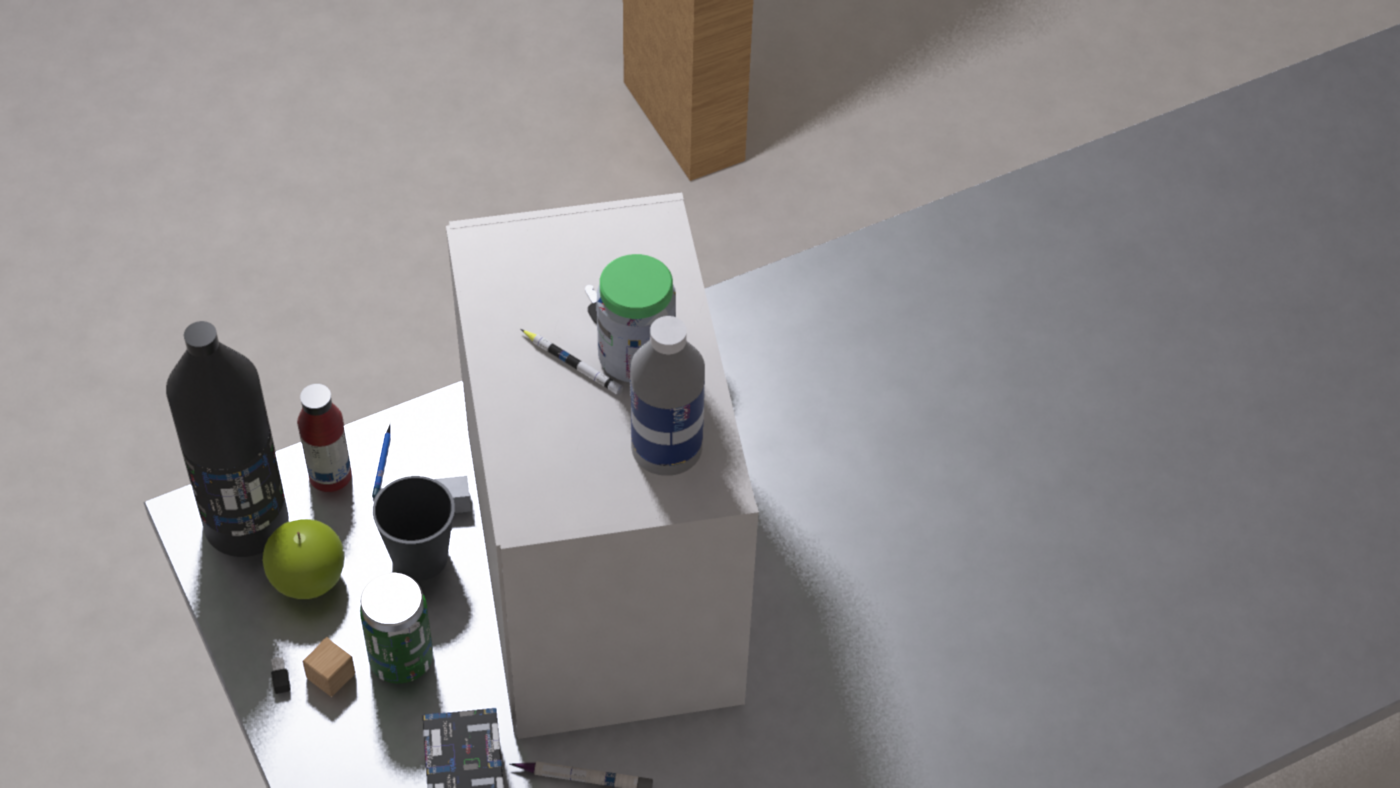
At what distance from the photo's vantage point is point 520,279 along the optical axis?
7.064ft

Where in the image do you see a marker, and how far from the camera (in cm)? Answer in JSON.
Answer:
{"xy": [585, 775], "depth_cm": 220.9}

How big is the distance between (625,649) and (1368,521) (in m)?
0.82

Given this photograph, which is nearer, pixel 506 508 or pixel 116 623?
pixel 506 508

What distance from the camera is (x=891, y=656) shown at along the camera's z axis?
2.31 m

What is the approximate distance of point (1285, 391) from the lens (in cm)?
251.6

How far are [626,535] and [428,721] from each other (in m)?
0.32

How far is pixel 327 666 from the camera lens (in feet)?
7.38

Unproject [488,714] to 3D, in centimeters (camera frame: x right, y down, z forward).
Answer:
(-19.8, 30.0, 217.7)

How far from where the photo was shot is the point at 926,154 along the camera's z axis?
12.839 ft

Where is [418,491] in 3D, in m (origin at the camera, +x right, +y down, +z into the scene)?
(-0.283, 0.098, 2.334)

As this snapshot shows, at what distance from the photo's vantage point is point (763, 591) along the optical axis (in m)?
2.35

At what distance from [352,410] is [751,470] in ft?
4.19

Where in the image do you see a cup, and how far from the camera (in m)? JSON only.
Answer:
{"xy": [415, 524], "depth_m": 2.368}

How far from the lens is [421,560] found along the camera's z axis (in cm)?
230.9

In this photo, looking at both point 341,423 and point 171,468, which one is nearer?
point 341,423

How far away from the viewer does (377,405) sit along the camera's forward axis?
11.736 feet

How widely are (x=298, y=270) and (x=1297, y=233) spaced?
1714mm

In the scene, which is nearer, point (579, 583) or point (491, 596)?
point (579, 583)
